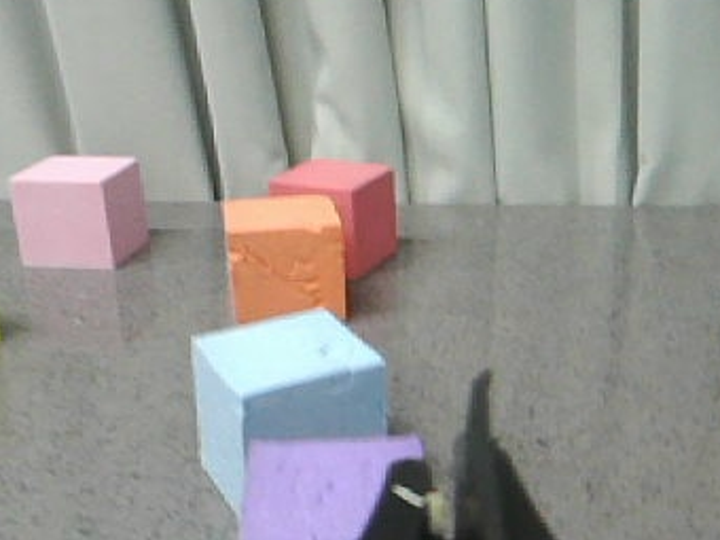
Seen from the camera, the spot at pixel [153, 200] lies at a depth of 84.0 cm.
The distance from the camera to the spot at pixel [306, 204] is 61.2 cm.
Seen from the camera, the spot at pixel [363, 367] lies at a depth of 41.2 cm.
